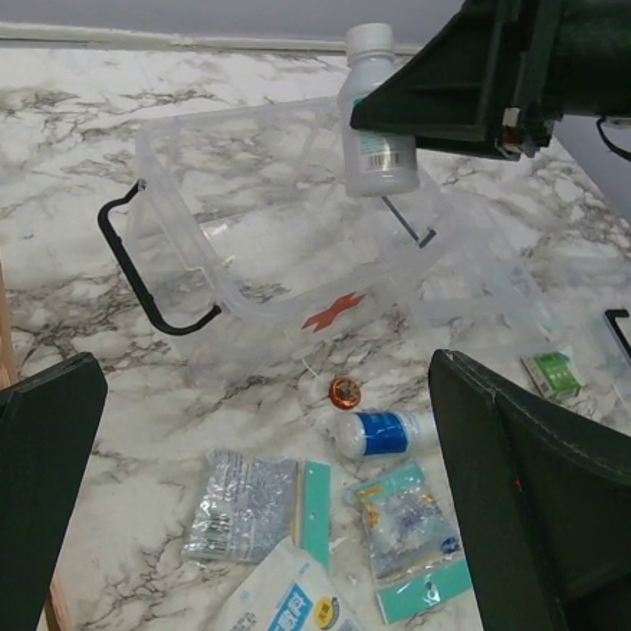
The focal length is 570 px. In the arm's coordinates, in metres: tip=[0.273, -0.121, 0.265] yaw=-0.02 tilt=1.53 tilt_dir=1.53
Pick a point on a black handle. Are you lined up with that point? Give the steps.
Black handle: at (141, 292)
Going straight down, the gripper lands at: (141, 563)
Error right in the picture ≈ -0.031 m
Error up in the picture ≈ 0.136 m
Picture right, in the arm's axes = (cos(yaw), sin(yaw)) = (cos(-0.02), sin(-0.02)) = (1.000, -0.020)
Picture up, in the arm's axes = (-sin(yaw), cos(yaw)) = (0.020, 1.000)
Move = error right · picture right + error up · picture up = -0.031 · (1.000, -0.020) + 0.136 · (0.020, 1.000) = (-0.028, 0.137) m
Goal = tip + move = (0.273, -0.121) + (-0.028, 0.137) = (0.245, 0.016) m
Length of the move = √((-0.028)² + 0.137²) = 0.140 m
Lined up (within 0.02 m)? 0.140 ≥ 0.02, so no
